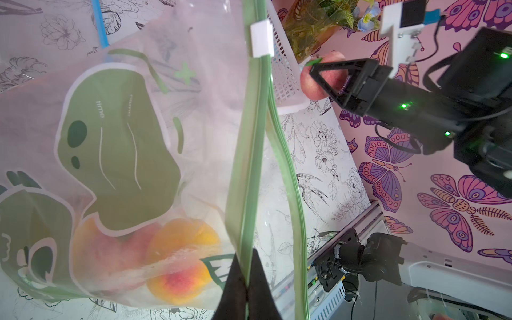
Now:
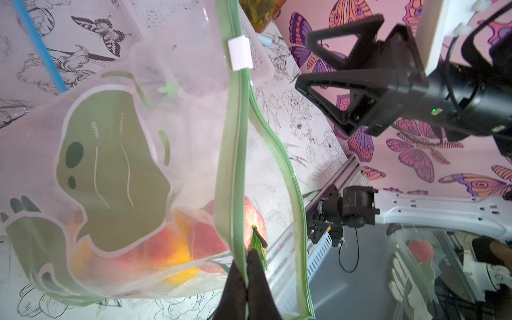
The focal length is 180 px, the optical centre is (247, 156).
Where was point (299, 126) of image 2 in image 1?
[324, 160]
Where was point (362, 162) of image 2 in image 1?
[387, 211]
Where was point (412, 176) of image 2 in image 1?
[445, 240]
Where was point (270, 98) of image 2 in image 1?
[299, 126]
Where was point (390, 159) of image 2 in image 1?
[419, 214]
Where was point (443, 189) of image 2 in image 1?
[484, 263]
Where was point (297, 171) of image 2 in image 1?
[316, 206]
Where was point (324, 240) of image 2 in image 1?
[337, 290]
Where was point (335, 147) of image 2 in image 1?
[358, 188]
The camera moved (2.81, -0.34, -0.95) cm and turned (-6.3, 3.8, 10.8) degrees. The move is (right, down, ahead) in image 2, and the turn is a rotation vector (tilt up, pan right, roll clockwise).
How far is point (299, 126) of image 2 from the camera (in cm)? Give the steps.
Match in image 1: (324, 160)
Lens distortion: small
Corrected for the turn = (324, 160) rotated by (6.3, -3.8, -10.8) degrees = (308, 127)
Parallax in x = 308 - 299 = 9 px, too small to triangulate
Depth ≈ 59.8 cm
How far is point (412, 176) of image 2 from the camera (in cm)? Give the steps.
Match in image 1: (445, 240)
Lens distortion: small, but non-square pixels can throw off triangulation
Depth ≈ 59.8 cm
